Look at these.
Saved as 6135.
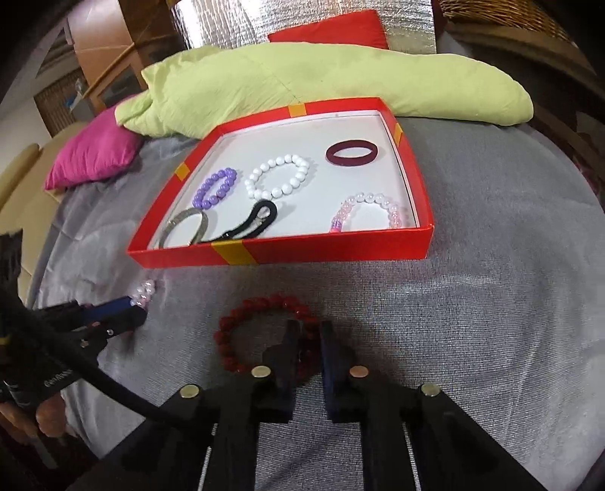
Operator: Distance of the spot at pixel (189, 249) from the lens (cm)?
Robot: Estimated at 15.9 centimeters.
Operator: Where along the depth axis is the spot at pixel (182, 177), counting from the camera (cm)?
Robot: The depth is 25.9 centimeters.
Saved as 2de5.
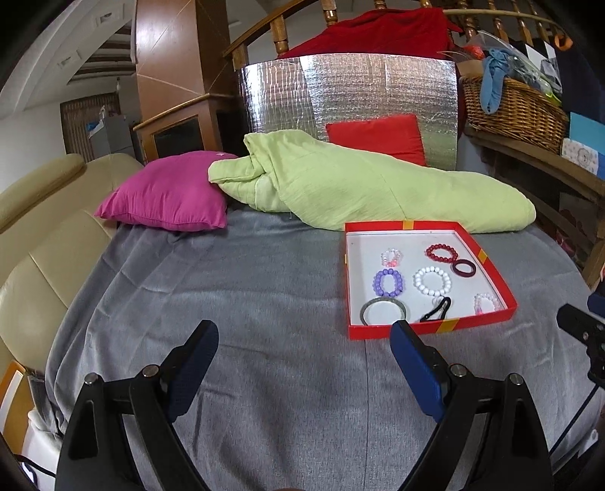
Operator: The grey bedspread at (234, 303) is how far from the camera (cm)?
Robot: Maybe 36.8 centimeters.
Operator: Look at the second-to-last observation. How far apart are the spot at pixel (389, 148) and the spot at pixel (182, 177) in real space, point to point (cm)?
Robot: Close to 25.5 centimeters.
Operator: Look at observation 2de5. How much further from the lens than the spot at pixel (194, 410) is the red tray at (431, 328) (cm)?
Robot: Roughly 3.7 centimeters.
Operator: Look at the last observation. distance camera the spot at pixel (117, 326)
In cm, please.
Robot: The spot at pixel (117, 326) sits about 34.2 centimeters away.
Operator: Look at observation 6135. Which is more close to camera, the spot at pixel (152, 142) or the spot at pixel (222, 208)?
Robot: The spot at pixel (222, 208).
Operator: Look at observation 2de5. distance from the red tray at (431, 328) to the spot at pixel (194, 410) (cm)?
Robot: Just about 31.6 centimeters.
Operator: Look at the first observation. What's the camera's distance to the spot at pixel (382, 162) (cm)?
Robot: Around 19.9 centimeters.
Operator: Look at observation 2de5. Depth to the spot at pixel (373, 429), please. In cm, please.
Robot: I'd estimate 18.3 centimeters.
